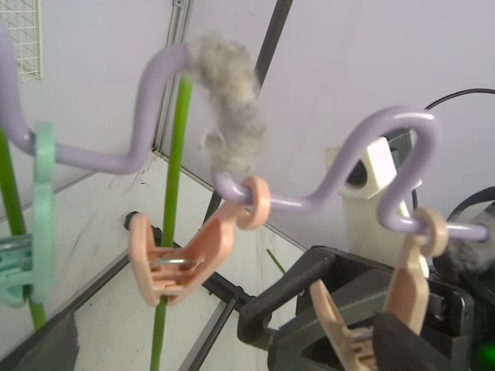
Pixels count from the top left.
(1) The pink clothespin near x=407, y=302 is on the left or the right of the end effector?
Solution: Right
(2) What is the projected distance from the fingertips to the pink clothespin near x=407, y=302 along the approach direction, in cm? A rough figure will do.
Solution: 1cm
